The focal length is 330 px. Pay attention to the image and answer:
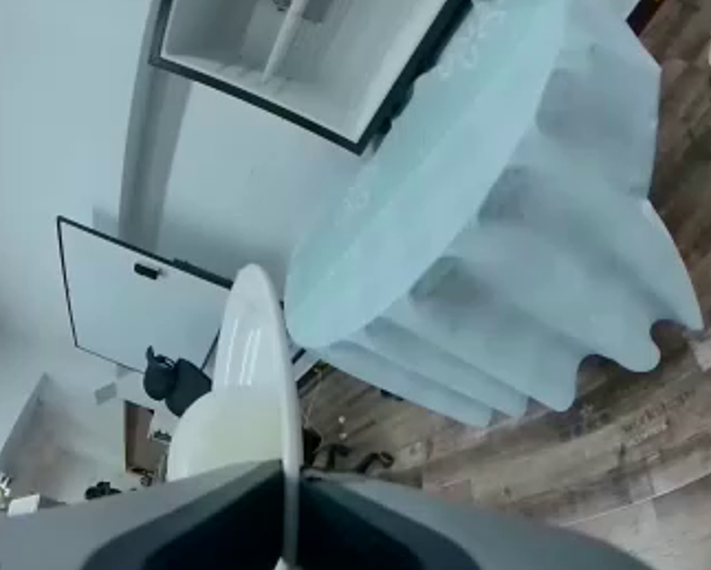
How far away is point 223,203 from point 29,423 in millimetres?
3134

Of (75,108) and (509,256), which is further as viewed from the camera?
(75,108)

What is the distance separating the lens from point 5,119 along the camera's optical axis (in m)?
0.89

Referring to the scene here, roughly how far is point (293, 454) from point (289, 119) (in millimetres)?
621

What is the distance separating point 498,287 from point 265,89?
0.54 meters

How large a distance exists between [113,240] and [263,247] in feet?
2.22

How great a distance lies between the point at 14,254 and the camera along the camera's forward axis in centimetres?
141.1

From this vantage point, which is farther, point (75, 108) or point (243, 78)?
point (75, 108)

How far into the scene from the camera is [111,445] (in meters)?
2.90

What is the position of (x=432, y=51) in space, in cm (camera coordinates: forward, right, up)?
(51.4, 14.4, 39.5)

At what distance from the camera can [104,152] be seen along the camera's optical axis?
1077mm

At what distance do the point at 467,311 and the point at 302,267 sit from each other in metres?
0.51

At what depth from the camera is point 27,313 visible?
6.027 feet

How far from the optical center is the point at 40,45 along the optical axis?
736 mm

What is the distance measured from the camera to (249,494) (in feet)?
0.26

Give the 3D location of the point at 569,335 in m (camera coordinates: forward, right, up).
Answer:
(0.446, 0.304, -0.068)

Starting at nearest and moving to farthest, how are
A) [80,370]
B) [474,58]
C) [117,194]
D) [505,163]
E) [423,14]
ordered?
[505,163]
[474,58]
[423,14]
[117,194]
[80,370]

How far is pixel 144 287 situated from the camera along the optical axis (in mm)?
1367

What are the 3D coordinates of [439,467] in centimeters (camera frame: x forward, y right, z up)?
(107.8, 30.8, -62.6)

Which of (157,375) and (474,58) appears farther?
(157,375)

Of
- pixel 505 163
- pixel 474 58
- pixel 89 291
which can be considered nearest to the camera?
pixel 505 163

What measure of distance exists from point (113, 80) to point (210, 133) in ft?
1.38

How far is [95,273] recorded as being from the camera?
1302 mm
